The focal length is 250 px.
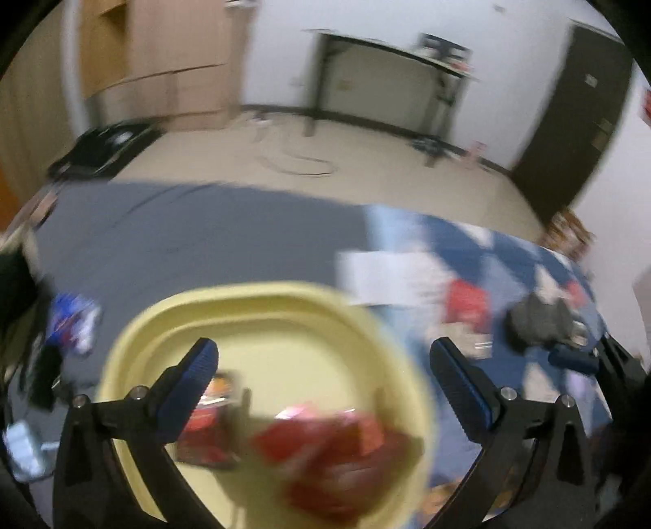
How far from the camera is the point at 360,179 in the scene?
129.2 cm

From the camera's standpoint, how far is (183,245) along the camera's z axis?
0.869 ft

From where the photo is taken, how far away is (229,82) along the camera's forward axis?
1268mm

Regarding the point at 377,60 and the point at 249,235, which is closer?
the point at 249,235

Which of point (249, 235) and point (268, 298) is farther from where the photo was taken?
point (249, 235)

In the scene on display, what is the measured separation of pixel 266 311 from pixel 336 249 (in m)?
0.119

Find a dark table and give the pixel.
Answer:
[391, 49]

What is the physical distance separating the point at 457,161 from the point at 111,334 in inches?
91.08

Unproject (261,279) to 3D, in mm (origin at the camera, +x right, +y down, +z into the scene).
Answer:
(-62, 12, 259)

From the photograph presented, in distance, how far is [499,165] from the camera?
1.938 meters

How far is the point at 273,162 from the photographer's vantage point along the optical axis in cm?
125.6

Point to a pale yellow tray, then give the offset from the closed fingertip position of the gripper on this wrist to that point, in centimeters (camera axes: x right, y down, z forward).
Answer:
[134,330], offset (-16.3, 2.0, 4.2)

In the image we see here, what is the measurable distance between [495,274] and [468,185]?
1.651 metres

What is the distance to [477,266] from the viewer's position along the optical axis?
312 mm

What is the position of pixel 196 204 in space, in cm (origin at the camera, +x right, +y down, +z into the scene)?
(-16.8, -8.4, 30.4)

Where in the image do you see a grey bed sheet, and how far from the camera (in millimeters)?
(195,236), 275 millimeters

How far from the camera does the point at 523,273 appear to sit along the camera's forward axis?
0.321 metres

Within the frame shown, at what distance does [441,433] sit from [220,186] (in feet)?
1.350

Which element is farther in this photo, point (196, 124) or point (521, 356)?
point (196, 124)

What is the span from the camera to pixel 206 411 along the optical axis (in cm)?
15.5
